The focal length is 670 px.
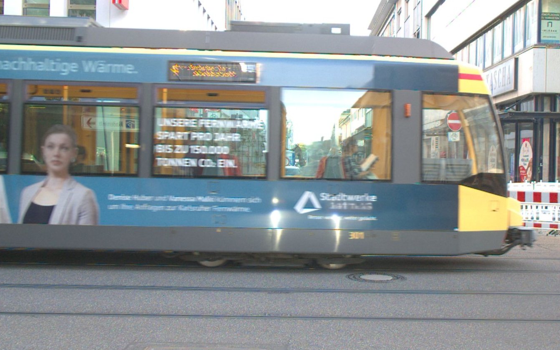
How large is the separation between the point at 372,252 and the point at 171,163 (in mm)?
3057

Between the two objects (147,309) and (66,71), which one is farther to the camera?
(66,71)

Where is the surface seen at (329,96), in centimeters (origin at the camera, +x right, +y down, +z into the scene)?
(86, -131, 1166)

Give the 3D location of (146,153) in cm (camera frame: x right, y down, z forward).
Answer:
(-193, -29, 987)

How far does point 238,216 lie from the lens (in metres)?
9.47

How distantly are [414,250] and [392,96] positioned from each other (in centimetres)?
324

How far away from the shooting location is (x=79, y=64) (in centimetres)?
958

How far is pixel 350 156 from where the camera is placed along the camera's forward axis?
31.6ft

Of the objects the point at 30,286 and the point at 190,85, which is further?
the point at 190,85

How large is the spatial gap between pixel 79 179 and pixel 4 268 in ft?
5.13

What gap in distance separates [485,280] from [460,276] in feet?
1.18

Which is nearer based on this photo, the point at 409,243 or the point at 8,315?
the point at 8,315

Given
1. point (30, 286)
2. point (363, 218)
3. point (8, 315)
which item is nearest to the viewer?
point (8, 315)

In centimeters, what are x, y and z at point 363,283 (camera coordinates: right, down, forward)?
(108, 133, 864)

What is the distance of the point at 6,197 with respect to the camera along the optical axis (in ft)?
31.3

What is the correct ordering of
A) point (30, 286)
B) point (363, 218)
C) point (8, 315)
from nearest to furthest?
point (8, 315) → point (30, 286) → point (363, 218)

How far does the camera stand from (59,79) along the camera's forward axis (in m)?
9.57

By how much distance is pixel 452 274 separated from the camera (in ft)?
30.8

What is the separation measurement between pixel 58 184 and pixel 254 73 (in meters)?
3.08

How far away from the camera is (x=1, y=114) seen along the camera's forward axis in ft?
31.4

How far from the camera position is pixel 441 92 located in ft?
31.3

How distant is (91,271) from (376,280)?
3.85 meters

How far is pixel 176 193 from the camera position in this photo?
9502 mm
